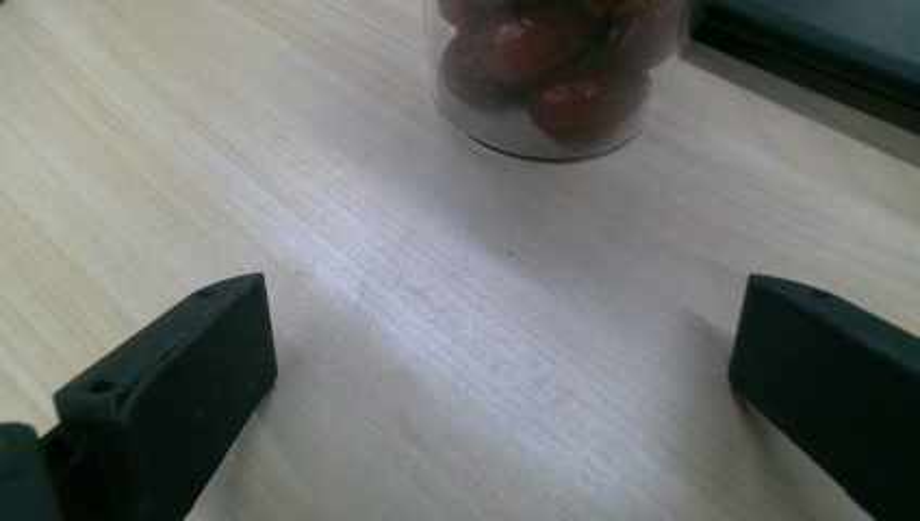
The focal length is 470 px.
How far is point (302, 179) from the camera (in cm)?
11.9
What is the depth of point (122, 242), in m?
0.111
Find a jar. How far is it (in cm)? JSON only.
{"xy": [547, 68], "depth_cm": 9.9}
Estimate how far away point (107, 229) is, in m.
0.112
